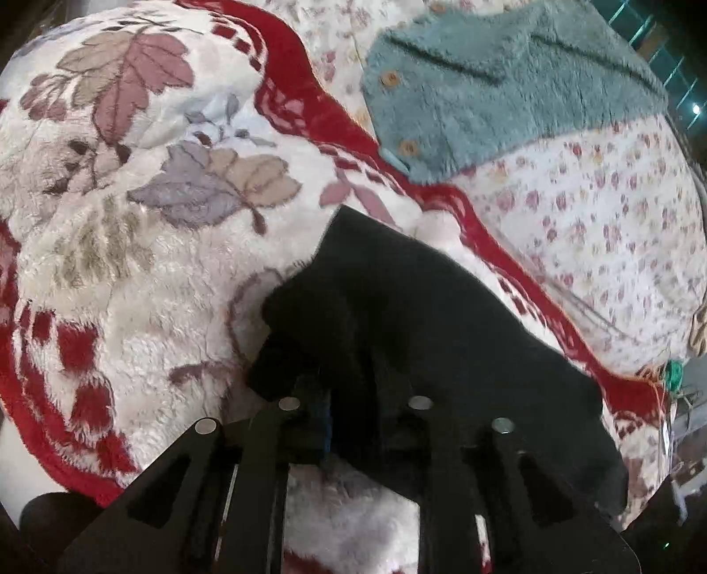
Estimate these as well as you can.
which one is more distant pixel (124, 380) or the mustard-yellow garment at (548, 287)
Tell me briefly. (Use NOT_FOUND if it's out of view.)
NOT_FOUND

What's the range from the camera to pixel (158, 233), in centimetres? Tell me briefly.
The picture puts pixel (158, 233) at a depth of 13.1 centimetres.

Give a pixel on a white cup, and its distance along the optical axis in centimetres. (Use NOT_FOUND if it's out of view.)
NOT_FOUND

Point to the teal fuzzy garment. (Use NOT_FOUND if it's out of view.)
(494, 88)

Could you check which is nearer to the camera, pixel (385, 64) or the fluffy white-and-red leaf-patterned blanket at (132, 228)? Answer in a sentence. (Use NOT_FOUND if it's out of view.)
Pixel (385, 64) and the fluffy white-and-red leaf-patterned blanket at (132, 228) differ in depth, and the closer of them is the fluffy white-and-red leaf-patterned blanket at (132, 228).

